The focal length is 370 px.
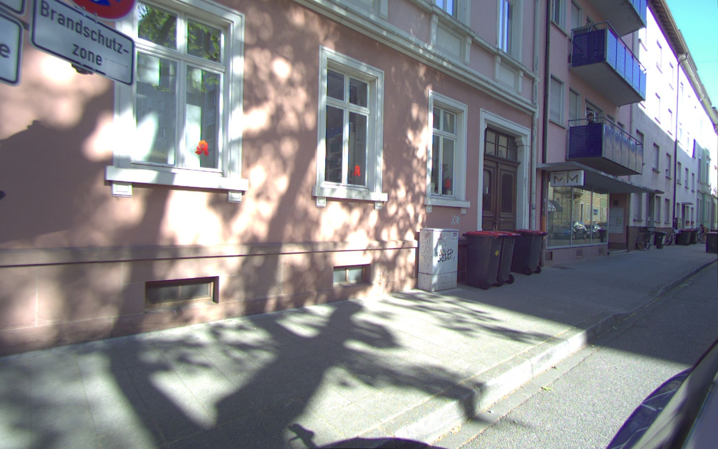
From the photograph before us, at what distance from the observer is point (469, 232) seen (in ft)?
23.9

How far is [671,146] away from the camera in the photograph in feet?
74.5

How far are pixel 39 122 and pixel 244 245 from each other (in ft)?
7.33

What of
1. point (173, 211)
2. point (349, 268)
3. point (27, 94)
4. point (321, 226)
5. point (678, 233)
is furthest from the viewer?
point (678, 233)

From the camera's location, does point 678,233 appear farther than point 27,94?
Yes

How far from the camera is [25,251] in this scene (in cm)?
322

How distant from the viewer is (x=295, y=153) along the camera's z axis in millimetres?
5137

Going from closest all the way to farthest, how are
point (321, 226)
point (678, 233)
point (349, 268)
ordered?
point (321, 226) < point (349, 268) < point (678, 233)

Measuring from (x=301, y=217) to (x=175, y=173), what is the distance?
174cm

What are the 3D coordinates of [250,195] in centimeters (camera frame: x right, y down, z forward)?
(-132, -31, 472)

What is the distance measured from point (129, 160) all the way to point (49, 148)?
0.65 m

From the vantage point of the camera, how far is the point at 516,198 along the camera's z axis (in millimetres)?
9847

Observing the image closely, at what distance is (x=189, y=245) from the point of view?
13.6 ft

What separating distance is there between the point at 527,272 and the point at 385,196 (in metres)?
4.85

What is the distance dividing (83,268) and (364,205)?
12.2ft

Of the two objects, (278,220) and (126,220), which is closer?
(126,220)

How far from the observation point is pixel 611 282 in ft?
27.9

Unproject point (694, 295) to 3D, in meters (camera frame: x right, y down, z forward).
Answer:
(7.14, 1.52, 7.79)

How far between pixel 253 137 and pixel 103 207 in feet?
5.94

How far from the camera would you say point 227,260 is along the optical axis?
14.6 feet

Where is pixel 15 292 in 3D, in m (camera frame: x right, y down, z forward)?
(-2.91, 0.60, 3.19)

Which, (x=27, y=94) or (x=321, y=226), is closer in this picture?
(x=27, y=94)

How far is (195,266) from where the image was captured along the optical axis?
13.8ft
